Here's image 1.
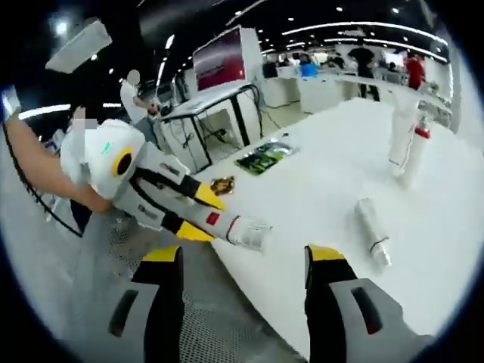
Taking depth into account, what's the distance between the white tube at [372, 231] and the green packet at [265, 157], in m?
0.323 m.
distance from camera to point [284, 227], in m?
0.244 m.
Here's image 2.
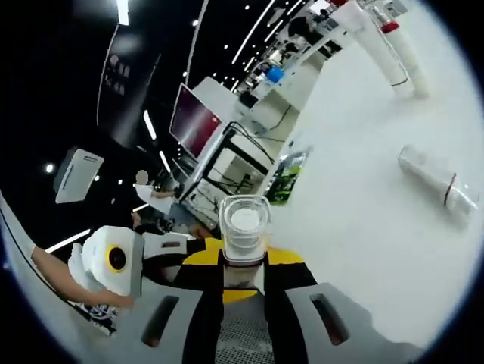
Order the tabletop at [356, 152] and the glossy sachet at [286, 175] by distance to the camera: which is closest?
The tabletop.
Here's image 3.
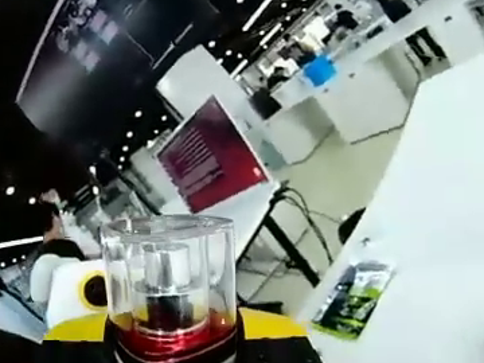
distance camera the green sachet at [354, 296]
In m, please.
0.437 m.
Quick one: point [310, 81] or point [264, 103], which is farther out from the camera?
Point [264, 103].
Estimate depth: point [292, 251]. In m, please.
0.845 m.
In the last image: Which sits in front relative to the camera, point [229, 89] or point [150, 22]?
Point [150, 22].
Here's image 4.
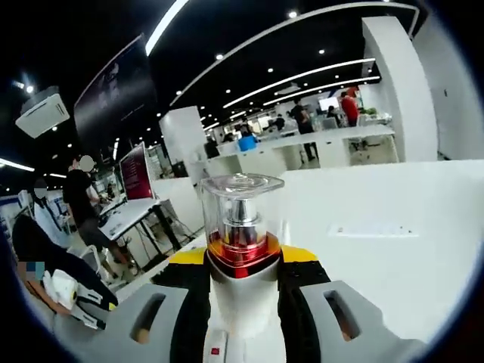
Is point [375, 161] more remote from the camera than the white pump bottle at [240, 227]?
Yes.
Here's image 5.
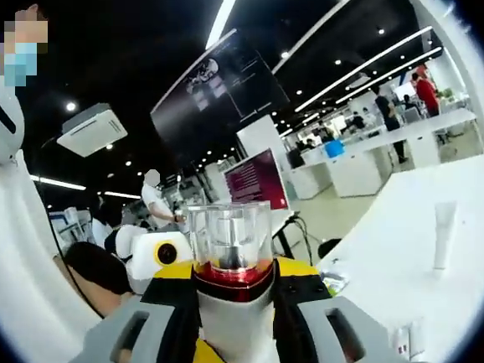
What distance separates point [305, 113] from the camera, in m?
5.362 m.
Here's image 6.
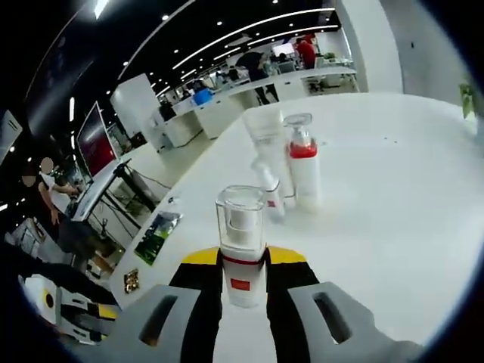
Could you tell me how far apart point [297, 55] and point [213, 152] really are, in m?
4.388 m.
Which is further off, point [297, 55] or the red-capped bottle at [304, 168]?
Point [297, 55].
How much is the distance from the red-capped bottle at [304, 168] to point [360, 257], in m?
0.160 m.
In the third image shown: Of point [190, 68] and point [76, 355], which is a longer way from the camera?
Point [190, 68].
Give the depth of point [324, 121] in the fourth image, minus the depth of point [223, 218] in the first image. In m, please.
3.292 m.
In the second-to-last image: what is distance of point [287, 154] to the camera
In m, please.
3.774 m.
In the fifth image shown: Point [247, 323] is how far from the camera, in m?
0.075 m.
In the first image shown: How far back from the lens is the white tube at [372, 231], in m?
0.155 m.
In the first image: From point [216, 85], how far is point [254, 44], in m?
4.367 m.
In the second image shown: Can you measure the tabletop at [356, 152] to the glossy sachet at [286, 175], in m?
0.183 m.
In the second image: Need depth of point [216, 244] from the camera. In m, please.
0.153 m.
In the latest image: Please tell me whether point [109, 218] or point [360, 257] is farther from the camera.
Point [109, 218].
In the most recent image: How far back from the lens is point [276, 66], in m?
3.284 m.
